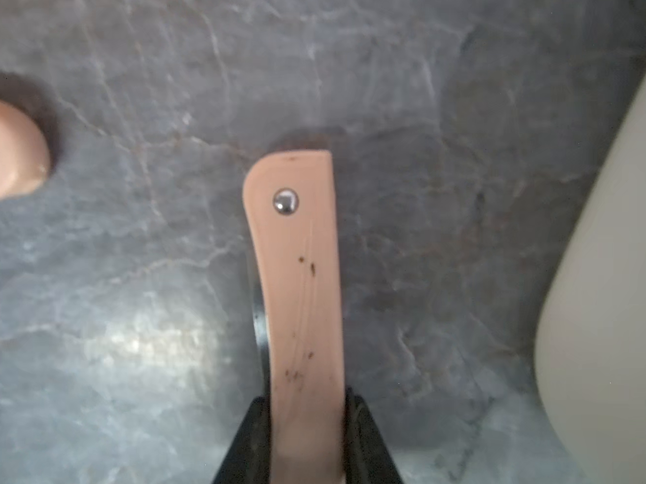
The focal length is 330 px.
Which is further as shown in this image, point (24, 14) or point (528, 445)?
point (528, 445)

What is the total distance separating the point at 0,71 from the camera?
2.89 inches

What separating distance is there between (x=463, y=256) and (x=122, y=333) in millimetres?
97

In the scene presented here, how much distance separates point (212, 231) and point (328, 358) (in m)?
0.043

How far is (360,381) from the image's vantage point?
9.8 centimetres

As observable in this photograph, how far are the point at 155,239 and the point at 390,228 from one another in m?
0.063

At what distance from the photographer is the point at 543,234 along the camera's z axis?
0.093 meters

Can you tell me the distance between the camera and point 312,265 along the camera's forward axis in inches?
3.16

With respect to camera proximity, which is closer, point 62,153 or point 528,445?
point 62,153

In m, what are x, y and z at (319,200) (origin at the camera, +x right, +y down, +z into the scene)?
(-0.001, -0.009, 0.078)

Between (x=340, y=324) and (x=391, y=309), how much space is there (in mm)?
17

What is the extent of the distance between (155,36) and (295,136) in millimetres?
40

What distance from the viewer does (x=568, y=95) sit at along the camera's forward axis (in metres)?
0.086

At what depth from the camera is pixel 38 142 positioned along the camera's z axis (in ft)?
0.237

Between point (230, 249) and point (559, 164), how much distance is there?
8.8cm

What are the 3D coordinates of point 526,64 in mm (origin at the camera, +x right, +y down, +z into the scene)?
(49, -41, 83)

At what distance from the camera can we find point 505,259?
0.094 meters

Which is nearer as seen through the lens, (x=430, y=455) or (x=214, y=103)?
(x=214, y=103)

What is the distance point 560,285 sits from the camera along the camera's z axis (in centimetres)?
9.4

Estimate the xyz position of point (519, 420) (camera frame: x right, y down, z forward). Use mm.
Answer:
(58, 50, 105)

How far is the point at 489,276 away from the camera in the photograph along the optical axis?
94 mm
